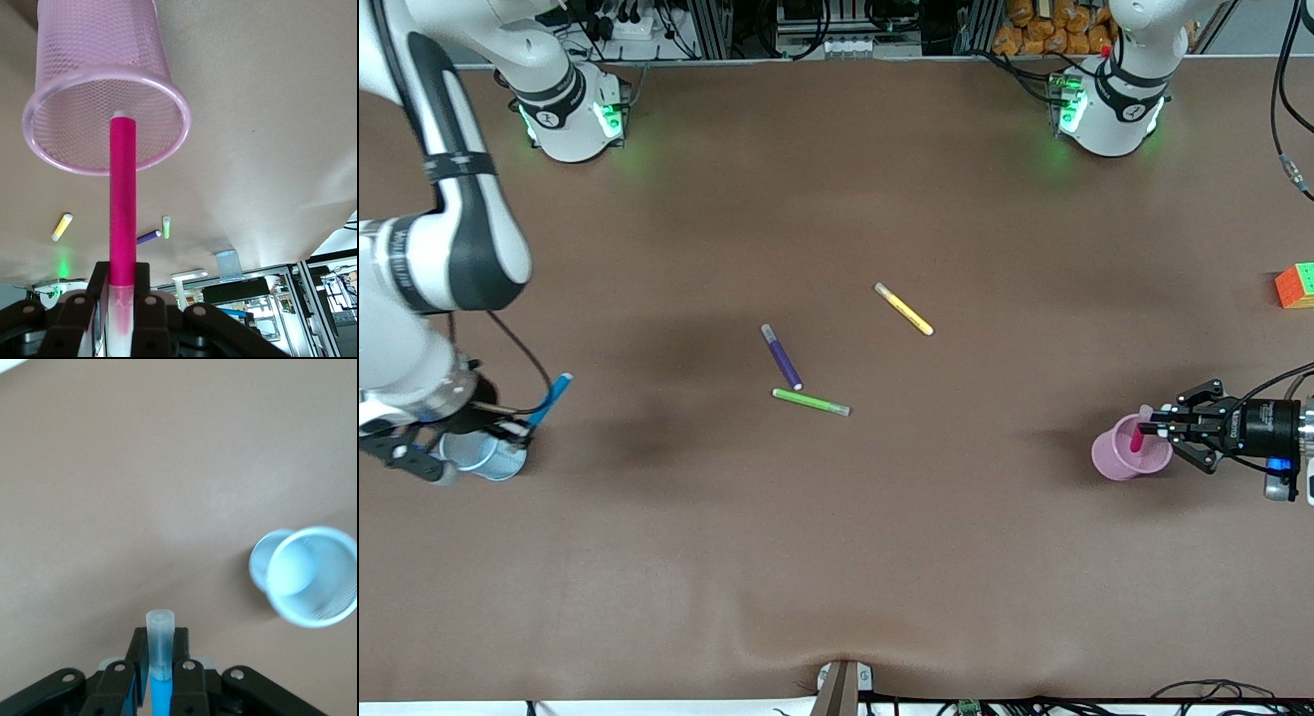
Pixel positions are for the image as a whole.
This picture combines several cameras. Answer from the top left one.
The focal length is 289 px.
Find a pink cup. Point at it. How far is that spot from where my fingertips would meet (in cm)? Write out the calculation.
Where the fingertips would meet: pixel (121, 290), depth ≈ 16.4 cm
Pink cup: pixel (67, 130), depth ≈ 19.3 cm
Forward = object depth - fingertip depth = 19.3 - 16.4 = 2.9 cm
Right of the fingertips ≈ -3.8 cm
Down from the fingertips ≈ -9.7 cm
Straight-line distance = √(forward² + right² + down²) = √(2.9² + (-3.8)² + (-9.7)²) = 10.8 cm
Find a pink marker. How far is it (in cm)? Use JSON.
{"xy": [121, 193], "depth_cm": 15.0}
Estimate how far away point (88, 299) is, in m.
0.119
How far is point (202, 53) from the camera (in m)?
0.236
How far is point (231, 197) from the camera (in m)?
0.548
